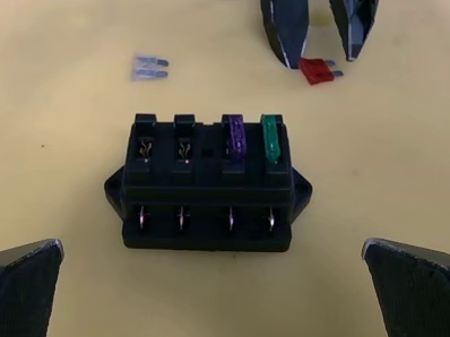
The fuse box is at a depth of 0.160 m.
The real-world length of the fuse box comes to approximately 0.084 m.
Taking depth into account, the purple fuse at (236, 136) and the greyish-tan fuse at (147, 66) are 0.102 m apart.
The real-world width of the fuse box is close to 0.049 m.
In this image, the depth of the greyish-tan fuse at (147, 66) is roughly 0.240 m.
